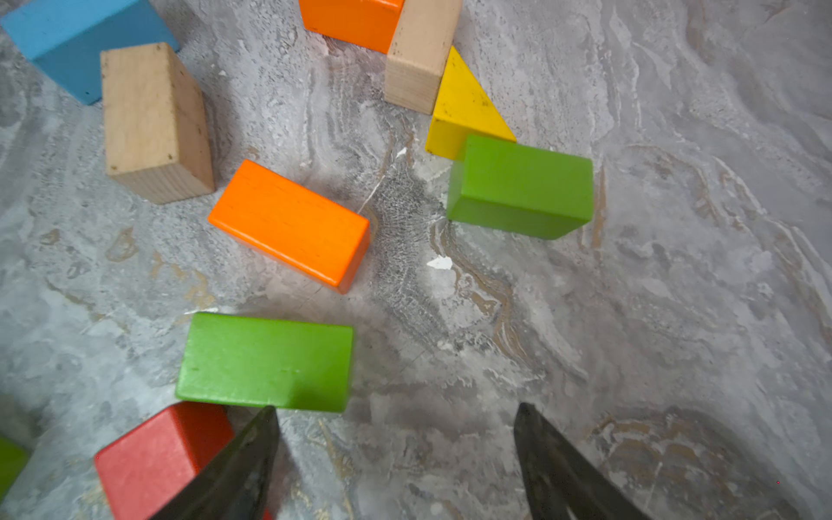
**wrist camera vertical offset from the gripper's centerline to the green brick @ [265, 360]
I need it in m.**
0.009 m up

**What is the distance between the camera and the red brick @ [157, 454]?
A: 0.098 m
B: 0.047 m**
A

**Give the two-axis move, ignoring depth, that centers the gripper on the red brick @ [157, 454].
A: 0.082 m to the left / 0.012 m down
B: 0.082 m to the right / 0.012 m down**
A

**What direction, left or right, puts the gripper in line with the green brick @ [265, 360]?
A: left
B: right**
A

